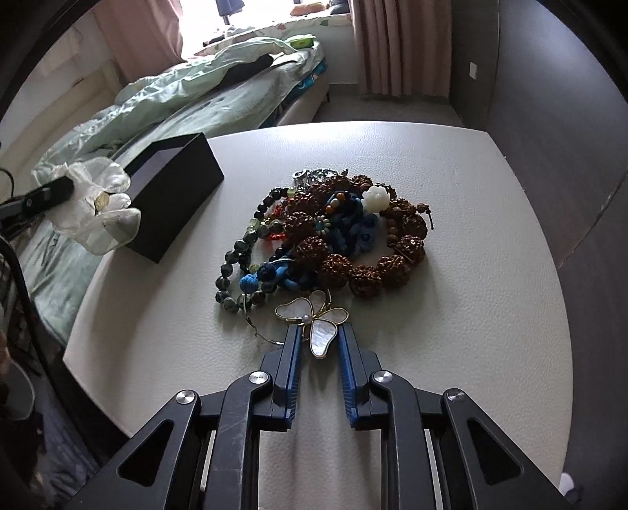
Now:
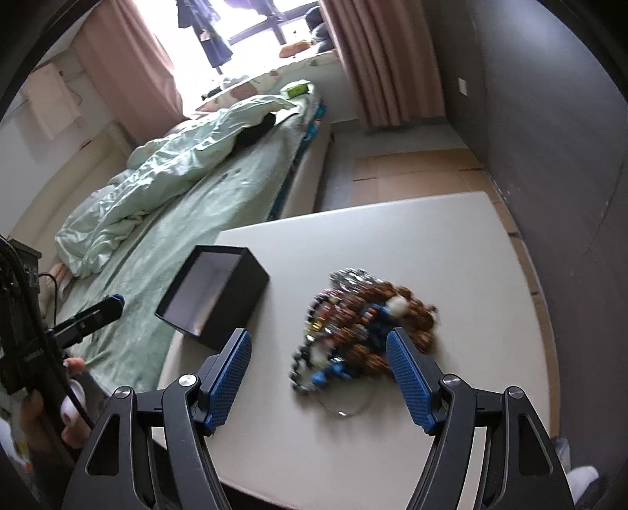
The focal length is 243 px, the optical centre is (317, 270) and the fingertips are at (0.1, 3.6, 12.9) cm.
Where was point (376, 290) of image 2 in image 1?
[349, 182]
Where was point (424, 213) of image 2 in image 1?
[417, 133]
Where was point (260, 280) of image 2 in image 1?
[211, 177]
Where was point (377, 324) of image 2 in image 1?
[347, 218]
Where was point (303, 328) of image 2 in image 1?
[248, 226]
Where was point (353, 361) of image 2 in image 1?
[305, 263]
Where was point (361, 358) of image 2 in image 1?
[317, 259]
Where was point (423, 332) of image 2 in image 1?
[411, 237]
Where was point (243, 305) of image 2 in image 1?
[185, 202]
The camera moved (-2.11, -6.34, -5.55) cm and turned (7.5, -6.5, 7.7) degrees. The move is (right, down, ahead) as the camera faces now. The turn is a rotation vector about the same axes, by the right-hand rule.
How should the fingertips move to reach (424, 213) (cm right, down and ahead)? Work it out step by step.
Same point in image 1: (417, 133)
Lens distortion: too large to triangulate
Estimated depth ≈ 28.0 cm
Right of the camera ≈ 13.6 cm
Down from the camera ≈ -7.3 cm
Offset = (right, down, depth) − fingertips = (13.6, -7.3, 28.0) − (0.1, 3.6, 12.9) = (13.5, -10.9, 15.1) cm
Would closing now pinch that exact spot? no
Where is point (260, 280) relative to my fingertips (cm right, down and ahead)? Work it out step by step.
Same point in image 1: (211, 177)
Lens distortion: too large to triangulate
Estimated depth ≈ 28.7 cm
Right of the camera ≈ -6.9 cm
Down from the camera ≈ 1.2 cm
Offset = (right, down, depth) − fingertips = (-6.9, 1.2, 28.7) − (0.1, 3.6, 12.9) = (-7.0, -2.4, 15.8) cm
Would closing now pinch that exact spot? no
